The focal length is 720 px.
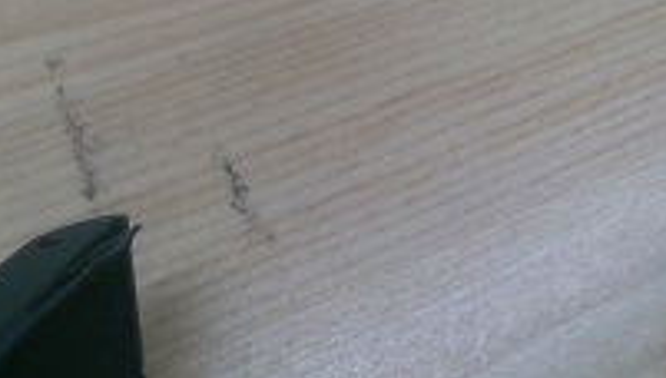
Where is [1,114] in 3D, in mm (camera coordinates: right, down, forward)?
(-55, -12, 122)

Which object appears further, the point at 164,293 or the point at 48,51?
the point at 48,51

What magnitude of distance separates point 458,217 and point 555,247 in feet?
0.049

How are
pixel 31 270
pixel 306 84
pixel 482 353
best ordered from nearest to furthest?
pixel 31 270
pixel 482 353
pixel 306 84

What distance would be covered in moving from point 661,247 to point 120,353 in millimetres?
77

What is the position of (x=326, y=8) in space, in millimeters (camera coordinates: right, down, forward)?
(-1, -32, 129)

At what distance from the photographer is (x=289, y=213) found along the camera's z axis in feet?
0.363

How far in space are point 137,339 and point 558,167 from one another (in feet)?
0.222

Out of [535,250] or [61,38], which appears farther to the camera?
[61,38]

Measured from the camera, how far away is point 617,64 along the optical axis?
121 millimetres

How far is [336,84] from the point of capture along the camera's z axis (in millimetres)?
121

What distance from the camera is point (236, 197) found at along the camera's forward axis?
11.2 centimetres

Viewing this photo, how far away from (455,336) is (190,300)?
0.126 feet

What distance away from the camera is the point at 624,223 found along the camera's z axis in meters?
0.107

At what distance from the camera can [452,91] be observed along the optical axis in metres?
0.120

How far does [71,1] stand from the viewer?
0.132 meters

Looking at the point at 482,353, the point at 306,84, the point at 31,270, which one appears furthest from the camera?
the point at 306,84

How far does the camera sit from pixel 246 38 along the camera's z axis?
0.415 ft

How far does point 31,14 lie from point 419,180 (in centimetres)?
7.6

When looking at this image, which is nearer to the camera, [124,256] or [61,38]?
[124,256]

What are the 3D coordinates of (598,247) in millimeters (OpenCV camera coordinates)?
(40, 9, 106)

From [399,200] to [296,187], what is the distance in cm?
1.6

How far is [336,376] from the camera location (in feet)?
0.324
